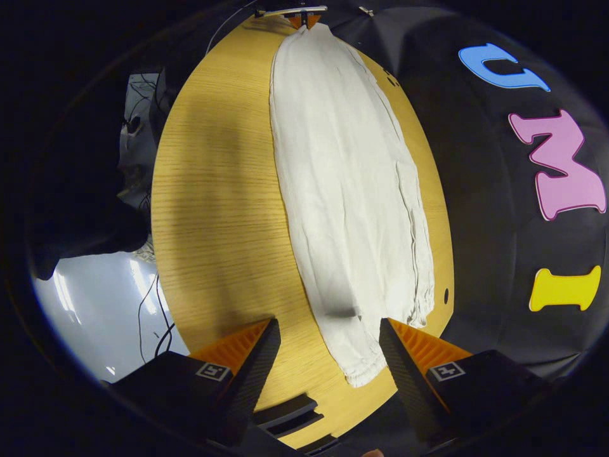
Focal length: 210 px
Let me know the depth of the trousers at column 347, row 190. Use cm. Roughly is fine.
About 22 centimeters
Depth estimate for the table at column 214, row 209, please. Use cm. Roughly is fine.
About 13 centimeters
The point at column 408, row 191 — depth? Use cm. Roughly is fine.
About 34 centimeters
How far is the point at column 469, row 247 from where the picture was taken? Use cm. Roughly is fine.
About 54 centimeters
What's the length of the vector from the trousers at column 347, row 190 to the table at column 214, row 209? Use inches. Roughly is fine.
About 6 inches
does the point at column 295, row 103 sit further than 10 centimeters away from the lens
Yes
